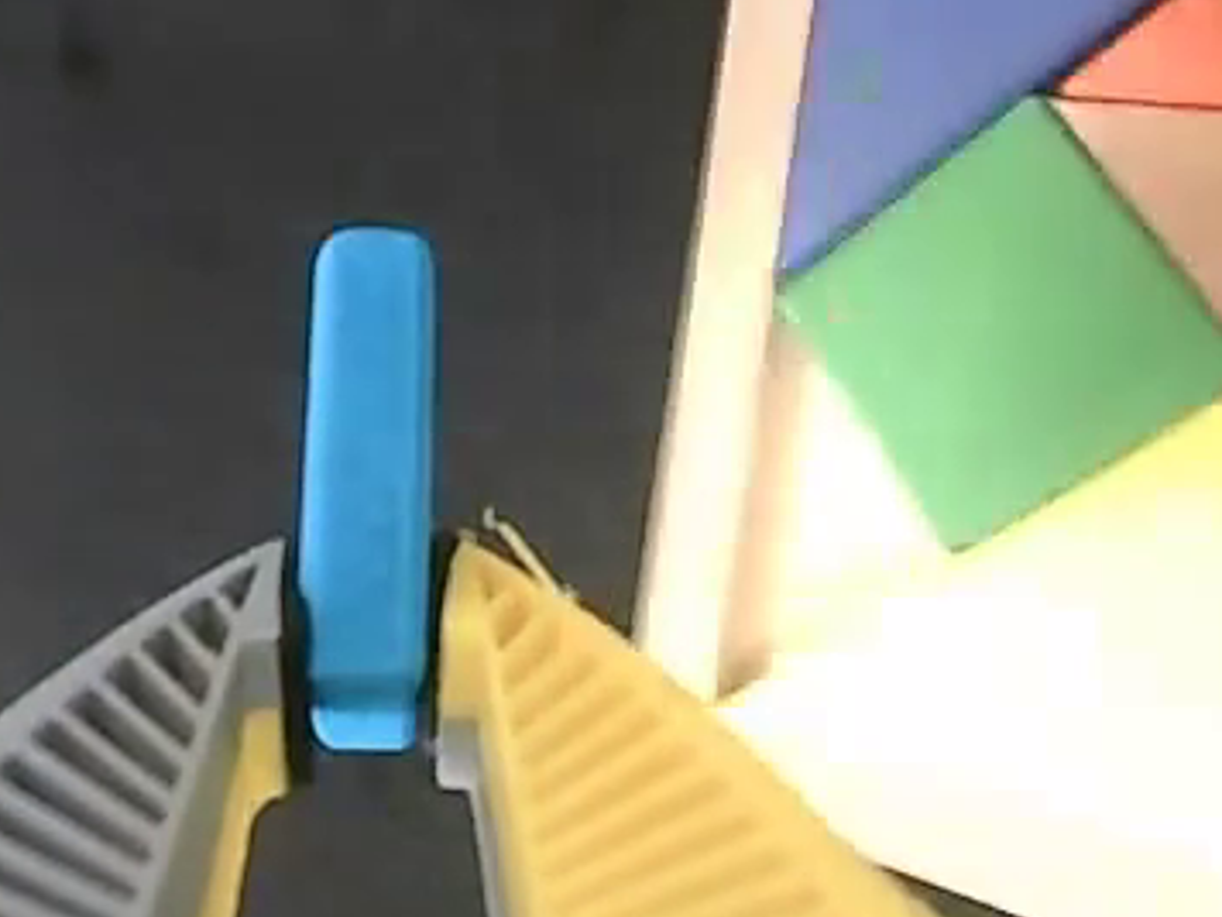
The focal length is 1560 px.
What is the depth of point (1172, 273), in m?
0.161
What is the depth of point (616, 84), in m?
0.204
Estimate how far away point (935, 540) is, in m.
0.178
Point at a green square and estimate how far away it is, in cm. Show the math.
Pixel: (1010, 327)
Opposite edges: (880, 434), (1148, 230)
Apparent size = sqrt((1148 - 880)^2 + (434 - 230)^2) = 337 px
Physical size: about 3.6 cm
Distance from the camera = focal length * physical size / apparent size = 1560 * 3.6 / 337 = 16.7 cm
